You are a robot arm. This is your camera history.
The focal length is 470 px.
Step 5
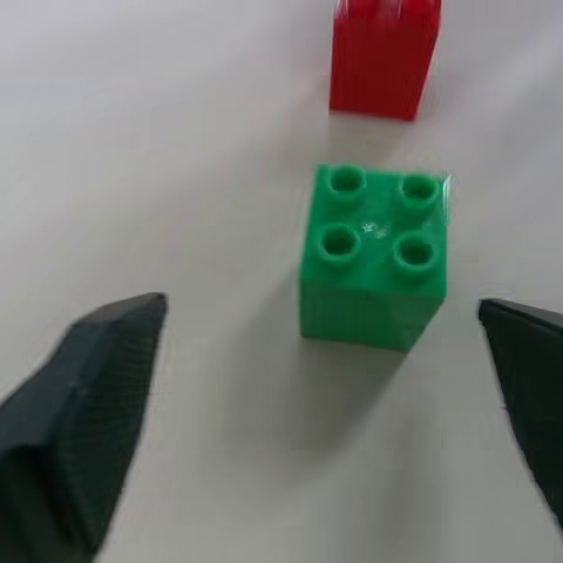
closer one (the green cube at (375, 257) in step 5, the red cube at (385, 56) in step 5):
The green cube.
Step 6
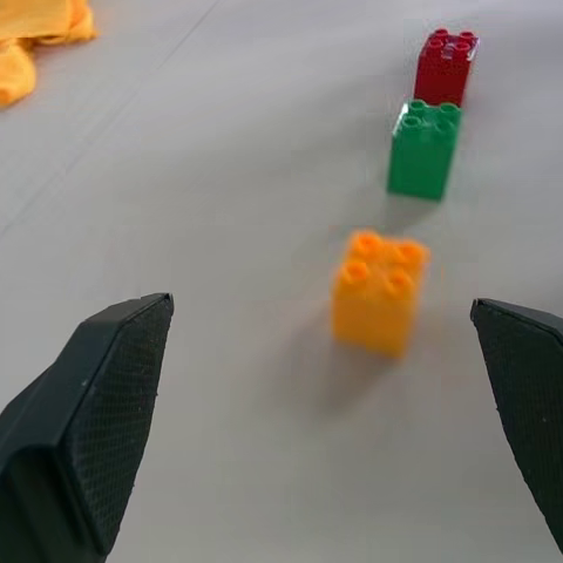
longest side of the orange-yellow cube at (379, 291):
1.8 in.
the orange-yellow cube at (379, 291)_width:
1.3 in.
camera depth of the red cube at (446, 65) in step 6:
10.2 in.
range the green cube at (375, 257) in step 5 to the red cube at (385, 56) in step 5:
3.4 in.
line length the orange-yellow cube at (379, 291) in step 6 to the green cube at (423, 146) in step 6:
3.6 in.
